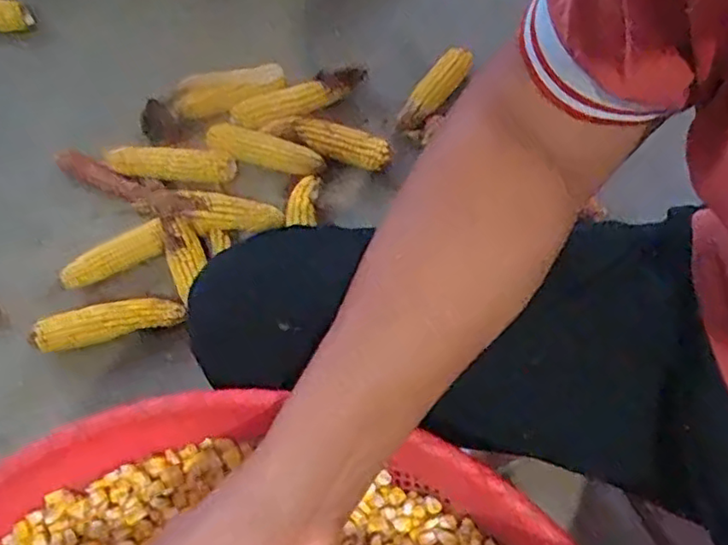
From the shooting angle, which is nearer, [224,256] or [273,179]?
[224,256]

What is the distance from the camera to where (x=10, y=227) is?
1.08 metres

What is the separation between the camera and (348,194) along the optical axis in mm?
983

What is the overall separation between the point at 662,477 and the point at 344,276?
240 millimetres

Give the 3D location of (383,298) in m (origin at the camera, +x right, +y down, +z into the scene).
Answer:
(0.010, 0.013, 0.323)

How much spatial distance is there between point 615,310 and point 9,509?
15.30 inches

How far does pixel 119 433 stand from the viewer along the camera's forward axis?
14.97 inches

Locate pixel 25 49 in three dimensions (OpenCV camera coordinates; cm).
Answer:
(-52.5, -34.7, 101.3)

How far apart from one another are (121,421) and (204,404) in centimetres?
4.9

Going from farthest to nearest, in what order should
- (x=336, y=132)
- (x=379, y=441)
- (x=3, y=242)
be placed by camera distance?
(x=3, y=242), (x=336, y=132), (x=379, y=441)

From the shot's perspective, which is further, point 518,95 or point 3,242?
point 3,242

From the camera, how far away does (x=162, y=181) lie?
952 mm

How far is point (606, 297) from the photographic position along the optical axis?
16.66 inches

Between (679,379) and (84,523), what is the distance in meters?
0.38

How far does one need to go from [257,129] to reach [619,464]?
753 millimetres

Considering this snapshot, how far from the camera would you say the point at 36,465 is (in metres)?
0.37

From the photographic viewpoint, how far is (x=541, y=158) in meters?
0.33

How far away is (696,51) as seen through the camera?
24.7 centimetres

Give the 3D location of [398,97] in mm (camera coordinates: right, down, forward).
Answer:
(57, -293, 1080)

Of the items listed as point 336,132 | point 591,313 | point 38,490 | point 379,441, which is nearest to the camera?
point 379,441

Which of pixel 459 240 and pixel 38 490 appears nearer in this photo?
pixel 459 240

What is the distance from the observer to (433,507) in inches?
14.92
